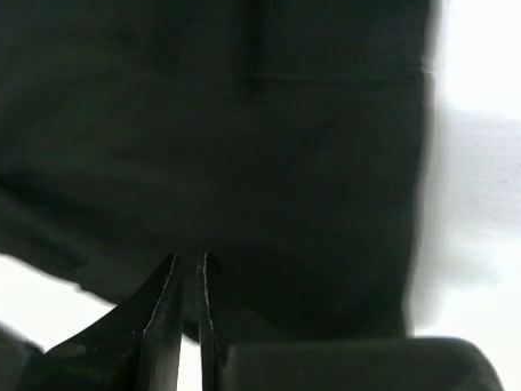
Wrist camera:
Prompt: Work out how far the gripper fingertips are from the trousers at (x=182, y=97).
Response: roughly 99 mm

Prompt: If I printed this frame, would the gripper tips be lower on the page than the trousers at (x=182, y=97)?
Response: yes

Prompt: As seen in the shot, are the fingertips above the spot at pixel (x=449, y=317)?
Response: yes

